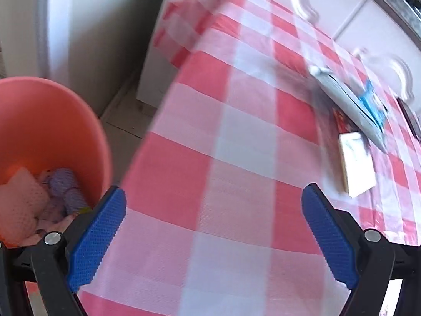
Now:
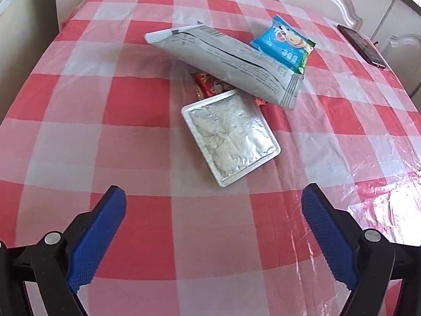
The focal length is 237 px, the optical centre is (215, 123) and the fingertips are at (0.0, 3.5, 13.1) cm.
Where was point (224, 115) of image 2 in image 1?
[357, 149]
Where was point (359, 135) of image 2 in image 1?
[406, 188]
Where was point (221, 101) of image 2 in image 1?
[357, 139]
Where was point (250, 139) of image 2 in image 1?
[366, 170]
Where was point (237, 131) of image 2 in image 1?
[361, 162]
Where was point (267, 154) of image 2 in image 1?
[370, 183]
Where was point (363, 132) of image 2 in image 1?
[408, 187]
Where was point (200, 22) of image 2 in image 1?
[327, 67]
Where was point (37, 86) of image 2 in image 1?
[211, 66]
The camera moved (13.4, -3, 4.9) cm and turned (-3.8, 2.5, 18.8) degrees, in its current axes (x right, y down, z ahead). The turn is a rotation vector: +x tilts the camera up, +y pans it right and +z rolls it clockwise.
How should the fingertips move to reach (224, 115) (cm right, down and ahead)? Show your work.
Match in image 1: (357, 149)
Lens distortion: too large to triangulate
Depth by eye ≈ 17.9 cm
Right of the camera = (x - centre x) × depth / focal length = (224 - 215) × 17.9 / 237 = 0.7 cm
Down from the camera = (y - centre y) × depth / focal length = (115 - 123) × 17.9 / 237 = -0.6 cm
From the fingertips = (right, down, depth) - fingertips = (0.7, -0.6, 17.9) - (0.0, 3.5, 13.1) = (0.7, -4.1, 4.8) cm
Would closing now pinch that exact spot? no
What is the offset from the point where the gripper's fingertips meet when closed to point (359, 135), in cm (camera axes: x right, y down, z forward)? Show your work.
Match in image 1: (406, 188)
Lens distortion: too large to triangulate
Depth by eye ≈ 23.7 cm
Right of the camera ≈ 16.6 cm
Down from the camera ≈ 1.4 cm
From the fingertips = (right, down, depth) - fingertips = (16.6, 1.4, 23.7) - (0.0, 3.5, 13.1) = (16.6, -2.1, 10.6) cm
Would closing now pinch that exact spot? no
